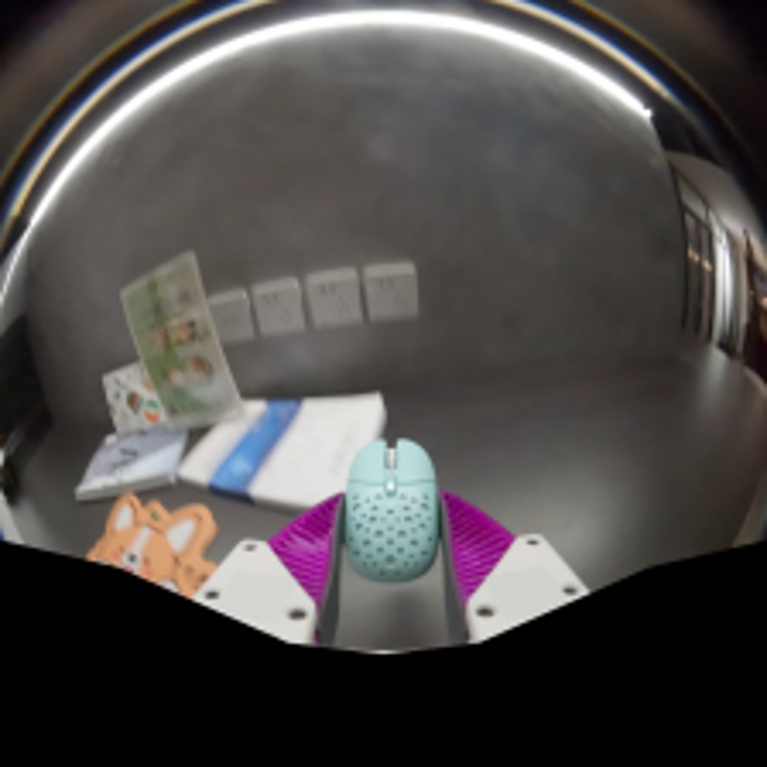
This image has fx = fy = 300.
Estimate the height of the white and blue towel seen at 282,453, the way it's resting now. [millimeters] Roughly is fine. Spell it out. thirty-five millimetres
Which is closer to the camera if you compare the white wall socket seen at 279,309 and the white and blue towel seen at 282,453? the white and blue towel
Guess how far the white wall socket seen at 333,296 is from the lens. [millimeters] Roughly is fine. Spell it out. five hundred four millimetres
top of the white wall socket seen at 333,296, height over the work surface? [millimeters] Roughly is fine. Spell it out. two hundred thirty-one millimetres
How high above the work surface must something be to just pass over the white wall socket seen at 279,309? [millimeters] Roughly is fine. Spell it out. two hundred thirty-two millimetres
